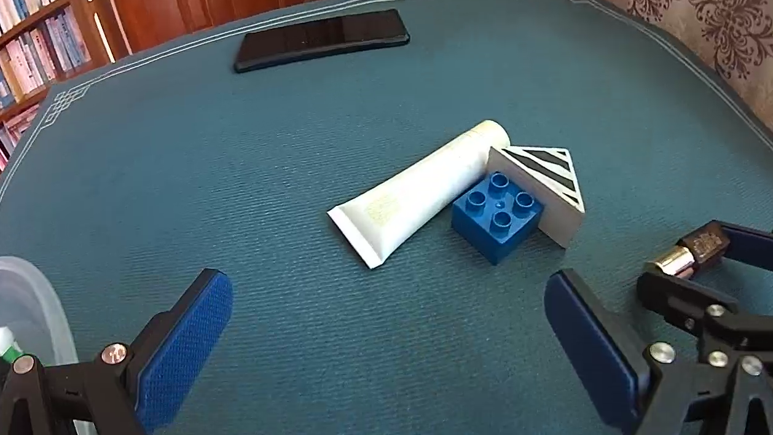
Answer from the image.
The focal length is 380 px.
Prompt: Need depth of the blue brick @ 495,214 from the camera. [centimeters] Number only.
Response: 16.1

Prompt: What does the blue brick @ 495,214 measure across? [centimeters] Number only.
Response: 3.4

